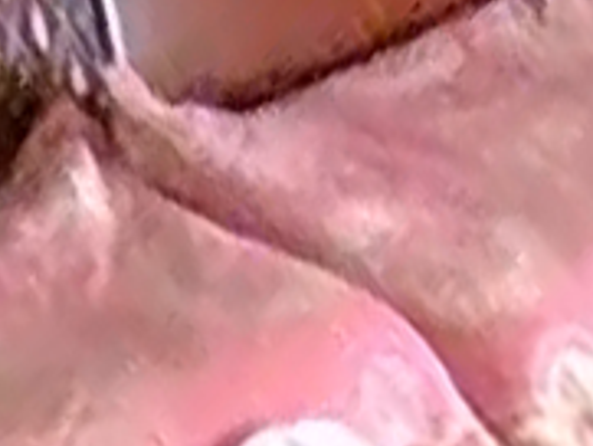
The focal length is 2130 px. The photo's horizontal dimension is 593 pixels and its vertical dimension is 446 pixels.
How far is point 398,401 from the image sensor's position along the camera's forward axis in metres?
1.23

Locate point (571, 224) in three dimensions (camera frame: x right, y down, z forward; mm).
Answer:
(169, 1, 1340)

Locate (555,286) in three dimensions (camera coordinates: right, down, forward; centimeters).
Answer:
(15.4, 3.9, 129.6)

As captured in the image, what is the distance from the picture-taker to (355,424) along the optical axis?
3.978ft

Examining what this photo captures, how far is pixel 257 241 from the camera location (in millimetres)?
1313

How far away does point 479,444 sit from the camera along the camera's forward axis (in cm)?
123.5

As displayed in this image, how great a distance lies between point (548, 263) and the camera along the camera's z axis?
1.31 meters

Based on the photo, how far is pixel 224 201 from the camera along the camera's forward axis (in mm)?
1321

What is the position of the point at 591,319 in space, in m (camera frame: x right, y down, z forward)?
(0.174, 0.058, 1.287)

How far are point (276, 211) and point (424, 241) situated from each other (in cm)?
9.2

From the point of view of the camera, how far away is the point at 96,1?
1.51 metres

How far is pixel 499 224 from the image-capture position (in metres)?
1.34

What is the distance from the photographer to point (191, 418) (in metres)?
1.18
